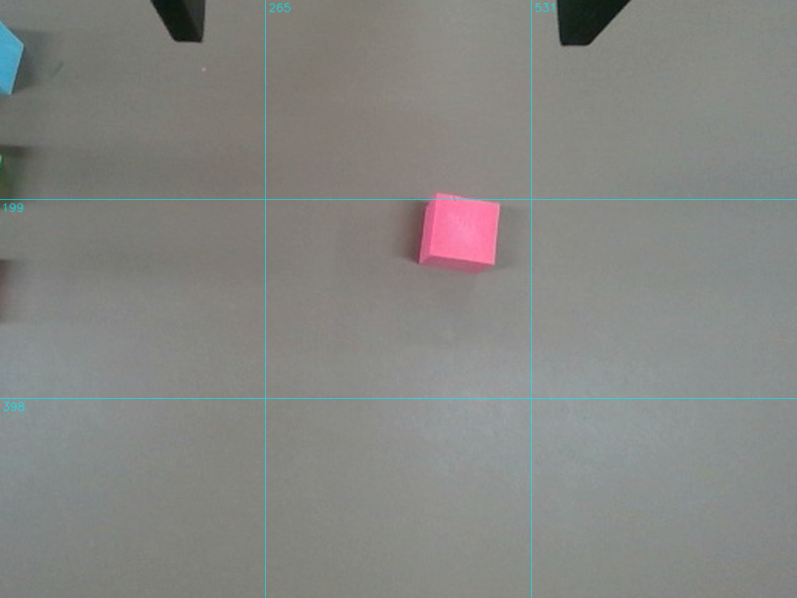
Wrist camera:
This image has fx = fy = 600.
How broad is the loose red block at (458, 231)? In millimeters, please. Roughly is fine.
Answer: About 69 mm, judging by the image.
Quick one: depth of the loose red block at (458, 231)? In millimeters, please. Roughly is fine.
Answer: Looks like 559 mm.
